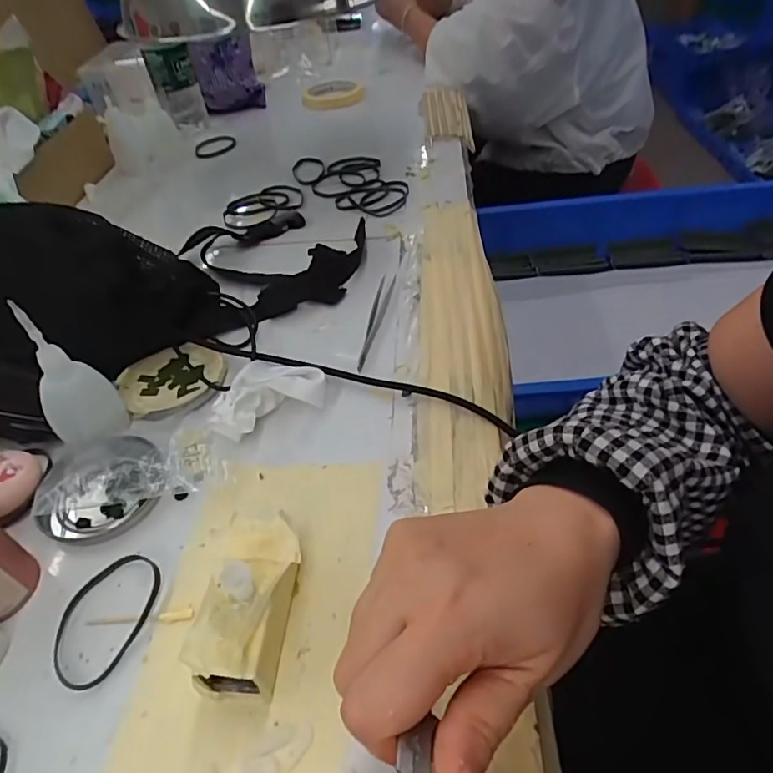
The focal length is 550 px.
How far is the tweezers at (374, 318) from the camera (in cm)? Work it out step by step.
Edge pixels: (393, 275), (357, 371)
Actual size parallel to the image plane ≈ 8.6 cm
Apparent size = √((393 − 357)² + (371 − 275)²) = 103 px
Distance = focal length × actual size ÷ apparent size = 550 × 8.6 ÷ 103 = 45.9 cm
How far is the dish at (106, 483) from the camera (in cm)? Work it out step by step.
Edge pixels: (37, 490), (163, 489)
Actual size parallel to the image plane ≈ 8.0 cm
Apparent size = √((163 − 37)² + (490 − 489)²) = 126 px
Distance = focal length × actual size ÷ apparent size = 550 × 8.0 ÷ 126 = 34.9 cm
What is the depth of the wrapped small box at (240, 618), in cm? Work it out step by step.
Edge pixels: (259, 519), (222, 694)
Actual size parallel to the image plane ≈ 9.1 cm
Apparent size = √((259 − 222)² + (694 − 519)²) = 179 px
Distance = focal length × actual size ÷ apparent size = 550 × 9.1 ÷ 179 = 28.0 cm
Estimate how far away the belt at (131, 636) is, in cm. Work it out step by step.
Edge pixels: (146, 557), (60, 682)
Actual size parallel to the image plane ≈ 8.3 cm
Apparent size = √((146 − 60)² + (682 − 557)²) = 152 px
Distance = focal length × actual size ÷ apparent size = 550 × 8.3 ÷ 152 = 30.0 cm
